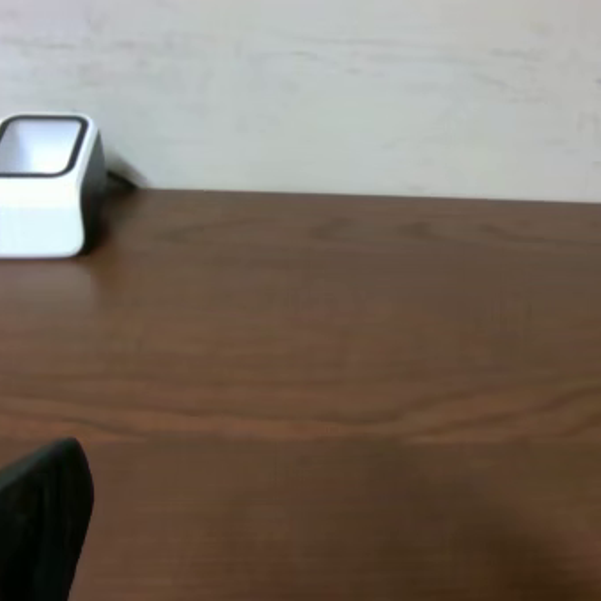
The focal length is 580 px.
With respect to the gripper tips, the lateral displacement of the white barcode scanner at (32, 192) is 26.3cm left.
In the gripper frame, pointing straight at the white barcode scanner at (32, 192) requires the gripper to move down.
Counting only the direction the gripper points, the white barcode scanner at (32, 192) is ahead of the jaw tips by 35.7cm.
